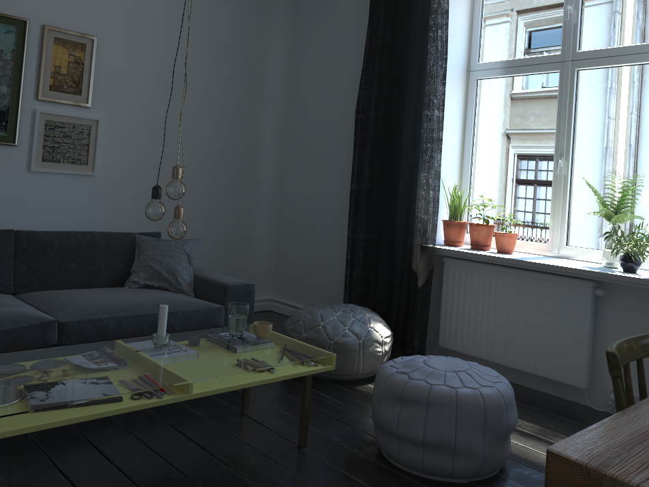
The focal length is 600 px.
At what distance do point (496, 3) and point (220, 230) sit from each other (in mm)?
2784

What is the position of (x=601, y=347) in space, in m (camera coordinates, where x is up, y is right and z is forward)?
(-0.57, 1.54, 3.42)

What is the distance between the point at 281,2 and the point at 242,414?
11.7 feet

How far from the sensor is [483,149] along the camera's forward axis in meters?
4.36

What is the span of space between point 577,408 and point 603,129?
1.68 meters

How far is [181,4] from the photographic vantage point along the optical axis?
4423mm

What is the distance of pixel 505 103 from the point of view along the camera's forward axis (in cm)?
421

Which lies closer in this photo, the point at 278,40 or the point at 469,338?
the point at 469,338

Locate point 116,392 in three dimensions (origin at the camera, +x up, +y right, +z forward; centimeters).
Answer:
(-240, -338, 1016)

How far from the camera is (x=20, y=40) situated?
12.2 ft

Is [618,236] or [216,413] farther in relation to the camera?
[618,236]

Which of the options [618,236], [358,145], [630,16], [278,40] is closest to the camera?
[618,236]

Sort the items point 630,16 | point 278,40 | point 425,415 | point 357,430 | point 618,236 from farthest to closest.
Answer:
point 278,40 → point 630,16 → point 618,236 → point 357,430 → point 425,415

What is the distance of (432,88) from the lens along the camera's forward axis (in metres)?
3.91

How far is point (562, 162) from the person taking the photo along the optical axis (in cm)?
390

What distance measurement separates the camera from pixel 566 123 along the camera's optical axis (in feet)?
12.7

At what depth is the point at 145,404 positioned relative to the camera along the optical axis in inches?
80.5

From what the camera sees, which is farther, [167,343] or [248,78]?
[248,78]

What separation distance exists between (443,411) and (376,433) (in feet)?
1.25

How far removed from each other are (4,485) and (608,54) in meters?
3.82

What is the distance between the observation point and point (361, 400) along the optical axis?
330cm

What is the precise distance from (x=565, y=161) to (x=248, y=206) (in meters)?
2.54

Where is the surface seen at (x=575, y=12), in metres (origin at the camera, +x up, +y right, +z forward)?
(1.52, 1.66, 3.81)
